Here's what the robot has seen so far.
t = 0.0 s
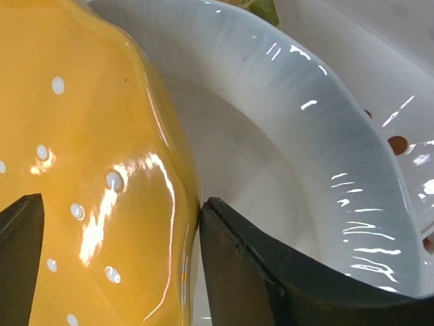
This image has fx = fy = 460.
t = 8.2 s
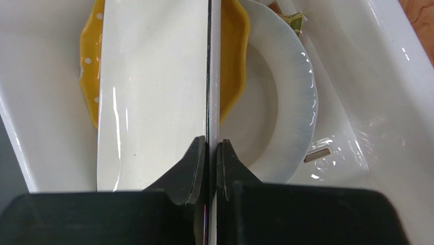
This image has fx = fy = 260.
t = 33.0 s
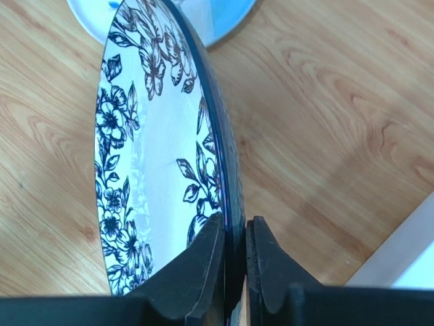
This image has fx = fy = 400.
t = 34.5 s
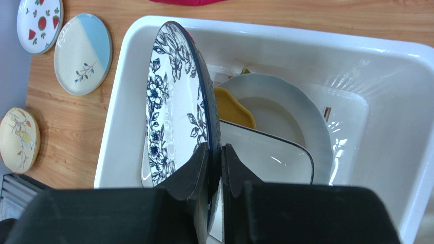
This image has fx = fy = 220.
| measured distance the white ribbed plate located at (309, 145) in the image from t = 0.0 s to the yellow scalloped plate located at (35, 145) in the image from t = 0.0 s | 11 centimetres. |
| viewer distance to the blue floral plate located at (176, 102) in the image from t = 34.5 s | 20 centimetres. |
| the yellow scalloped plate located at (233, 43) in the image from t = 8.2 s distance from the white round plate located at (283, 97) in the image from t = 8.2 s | 6 centimetres. |
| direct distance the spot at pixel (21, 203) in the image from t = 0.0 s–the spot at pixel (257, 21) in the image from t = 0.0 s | 10 centimetres. |
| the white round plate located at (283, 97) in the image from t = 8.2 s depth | 22 centimetres. |
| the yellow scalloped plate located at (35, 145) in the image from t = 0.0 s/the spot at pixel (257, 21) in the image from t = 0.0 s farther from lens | The yellow scalloped plate located at (35, 145) in the image from t = 0.0 s. |
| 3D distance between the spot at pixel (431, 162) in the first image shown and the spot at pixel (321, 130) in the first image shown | 8 centimetres. |
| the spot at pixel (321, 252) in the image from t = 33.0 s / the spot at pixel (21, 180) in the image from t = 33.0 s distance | 31 centimetres. |
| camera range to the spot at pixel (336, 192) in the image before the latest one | 36 centimetres. |
